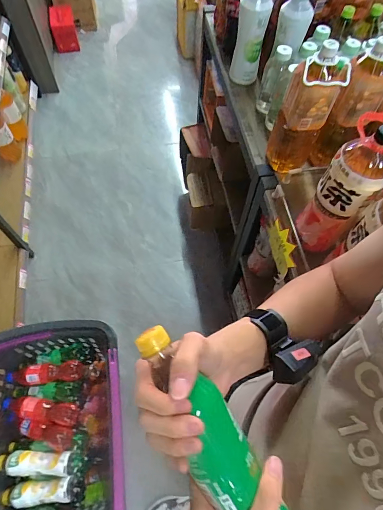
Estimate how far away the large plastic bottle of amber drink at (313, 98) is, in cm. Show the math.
Endpoints: (338, 44), (271, 167)
True size ~ 32.4 cm
Apparent size = sqrt((338 - 271)**2 + (167 - 44)**2) = 140 px
Focal length ~ 330 px
Distance from the camera = focal length * true size / apparent size = 330 * 32.4 / 140 = 76.4 cm
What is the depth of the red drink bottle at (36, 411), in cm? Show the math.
Endpoints: (2, 405), (79, 415)
True size ~ 24.8 cm
Apparent size = sqrt((79 - 2)**2 + (415 - 405)**2) = 78 px
Distance from the camera = focal length * true size / apparent size = 330 * 24.8 / 78 = 104.9 cm
